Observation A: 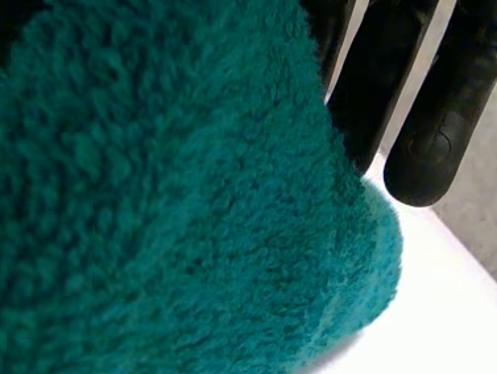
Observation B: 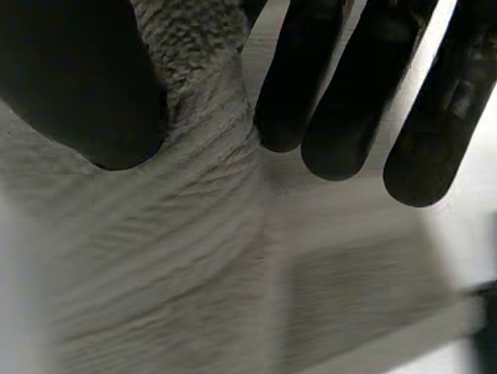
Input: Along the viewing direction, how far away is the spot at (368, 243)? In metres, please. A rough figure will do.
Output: 0.28 metres.
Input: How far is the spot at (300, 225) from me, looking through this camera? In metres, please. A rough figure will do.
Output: 0.26 metres.
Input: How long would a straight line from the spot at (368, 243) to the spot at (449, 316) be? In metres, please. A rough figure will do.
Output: 0.07 metres.
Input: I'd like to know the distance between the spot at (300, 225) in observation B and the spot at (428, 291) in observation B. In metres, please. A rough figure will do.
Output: 0.10 metres.
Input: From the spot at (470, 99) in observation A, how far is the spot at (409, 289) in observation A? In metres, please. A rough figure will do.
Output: 0.22 metres.
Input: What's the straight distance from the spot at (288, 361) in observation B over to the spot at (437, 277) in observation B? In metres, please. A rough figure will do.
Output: 0.12 metres.
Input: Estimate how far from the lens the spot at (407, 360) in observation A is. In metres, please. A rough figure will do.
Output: 0.24 metres.
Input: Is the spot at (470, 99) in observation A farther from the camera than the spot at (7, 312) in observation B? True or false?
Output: False.
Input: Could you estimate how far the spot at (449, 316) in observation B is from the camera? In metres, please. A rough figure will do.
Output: 0.30 metres.
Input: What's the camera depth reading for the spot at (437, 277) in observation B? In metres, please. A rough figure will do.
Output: 0.31 metres.
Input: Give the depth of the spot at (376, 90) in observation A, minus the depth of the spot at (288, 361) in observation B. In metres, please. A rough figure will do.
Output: -0.11 metres.
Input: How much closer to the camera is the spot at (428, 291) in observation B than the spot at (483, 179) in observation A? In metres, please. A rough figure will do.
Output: 0.31 metres.
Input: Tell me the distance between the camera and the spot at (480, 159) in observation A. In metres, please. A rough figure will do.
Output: 0.61 metres.
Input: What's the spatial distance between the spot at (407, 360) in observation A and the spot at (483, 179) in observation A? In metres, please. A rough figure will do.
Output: 0.43 metres.
